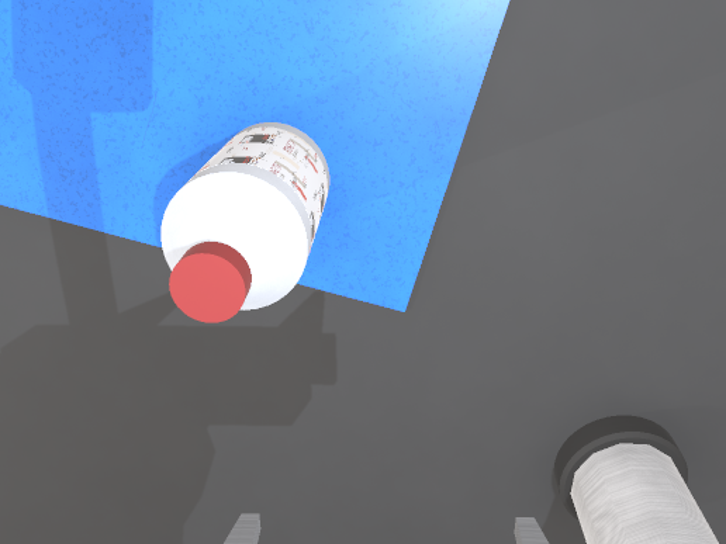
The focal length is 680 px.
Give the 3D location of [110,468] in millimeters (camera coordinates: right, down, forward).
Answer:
(-192, 150, 515)

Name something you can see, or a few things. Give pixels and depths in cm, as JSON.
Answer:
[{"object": "bottle", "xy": [245, 222], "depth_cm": 28.8}]

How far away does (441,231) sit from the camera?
1.409 ft

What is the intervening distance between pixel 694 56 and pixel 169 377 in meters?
0.387

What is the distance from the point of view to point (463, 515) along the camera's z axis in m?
0.518

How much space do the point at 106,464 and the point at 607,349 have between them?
14.79 inches

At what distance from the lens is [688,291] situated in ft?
1.436

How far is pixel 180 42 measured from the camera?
0.391 metres

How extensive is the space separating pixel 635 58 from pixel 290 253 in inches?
9.04

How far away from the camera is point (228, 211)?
0.289 m

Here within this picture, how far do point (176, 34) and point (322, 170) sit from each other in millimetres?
110

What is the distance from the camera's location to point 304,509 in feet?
1.715

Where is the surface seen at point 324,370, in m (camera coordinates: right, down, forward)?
(-0.027, 0.069, 0.473)

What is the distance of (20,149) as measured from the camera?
41.9 centimetres

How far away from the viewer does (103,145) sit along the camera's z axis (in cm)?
41.6
